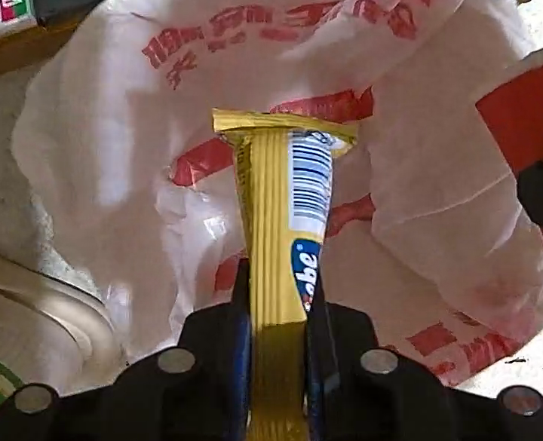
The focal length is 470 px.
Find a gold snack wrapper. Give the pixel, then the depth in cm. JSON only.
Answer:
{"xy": [283, 222], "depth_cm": 10.4}

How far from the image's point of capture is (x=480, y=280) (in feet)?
0.846

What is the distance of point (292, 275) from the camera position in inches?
3.91

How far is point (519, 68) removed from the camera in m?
0.097

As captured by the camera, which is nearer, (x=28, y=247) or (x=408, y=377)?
(x=408, y=377)

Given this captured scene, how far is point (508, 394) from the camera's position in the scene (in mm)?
70

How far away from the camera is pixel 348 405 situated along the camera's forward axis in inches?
3.00

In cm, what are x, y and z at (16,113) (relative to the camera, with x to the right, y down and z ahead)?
(-23.1, -9.0, 36.4)

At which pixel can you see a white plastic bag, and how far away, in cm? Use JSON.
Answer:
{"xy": [283, 71], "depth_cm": 31.9}

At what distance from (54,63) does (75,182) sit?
51 mm

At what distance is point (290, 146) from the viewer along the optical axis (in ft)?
0.364

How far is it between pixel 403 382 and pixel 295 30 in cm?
22.5

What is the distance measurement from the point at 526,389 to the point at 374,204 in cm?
28.6

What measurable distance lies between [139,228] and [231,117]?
0.361 ft

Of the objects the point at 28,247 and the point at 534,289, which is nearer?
the point at 534,289

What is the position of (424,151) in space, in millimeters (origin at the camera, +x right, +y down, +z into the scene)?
(101, -44, 293)

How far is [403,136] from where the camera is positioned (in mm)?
315

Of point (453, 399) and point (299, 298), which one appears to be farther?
point (299, 298)

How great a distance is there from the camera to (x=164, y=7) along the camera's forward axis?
0.594ft
